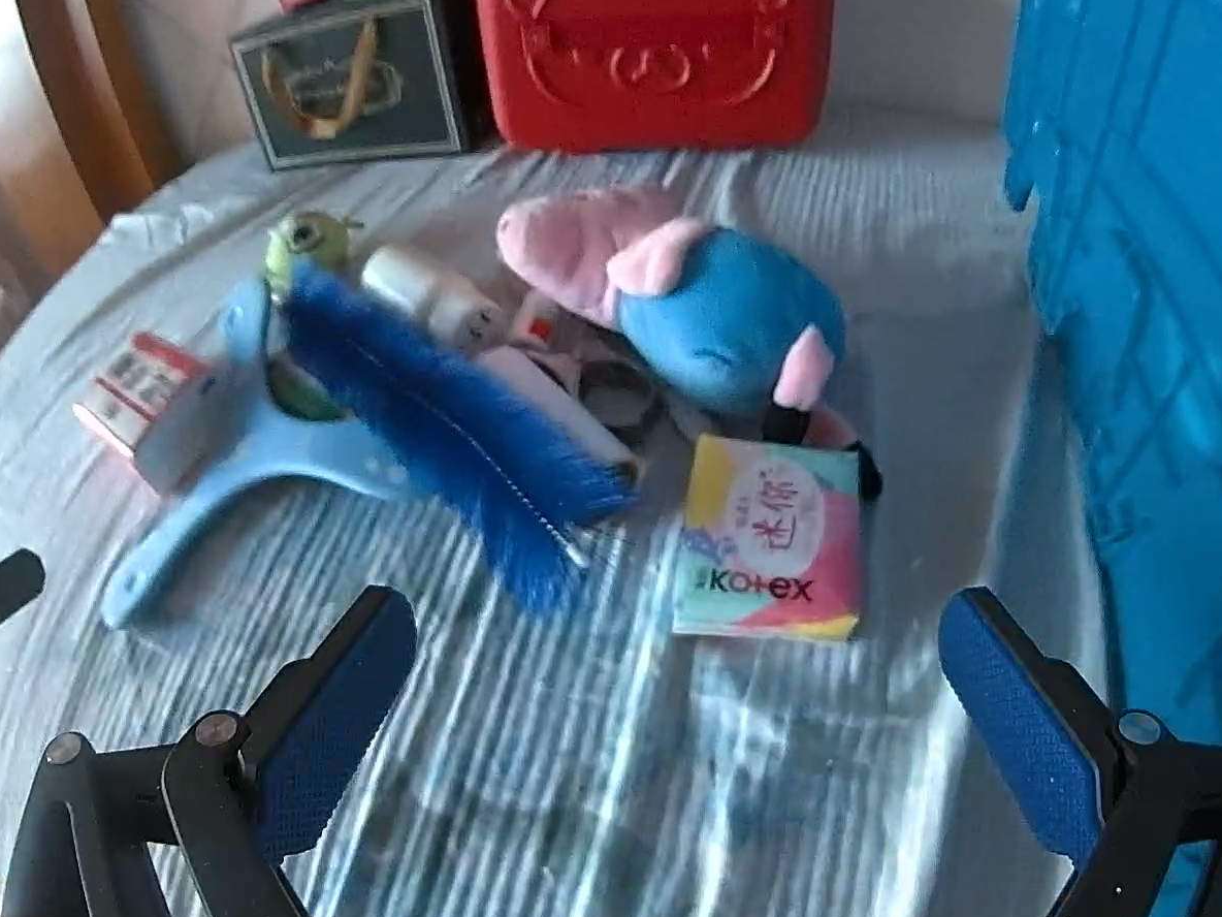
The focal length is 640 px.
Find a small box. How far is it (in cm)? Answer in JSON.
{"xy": [773, 518], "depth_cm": 25.4}
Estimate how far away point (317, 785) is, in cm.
6.6
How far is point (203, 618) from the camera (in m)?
0.27
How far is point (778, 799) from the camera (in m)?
0.22
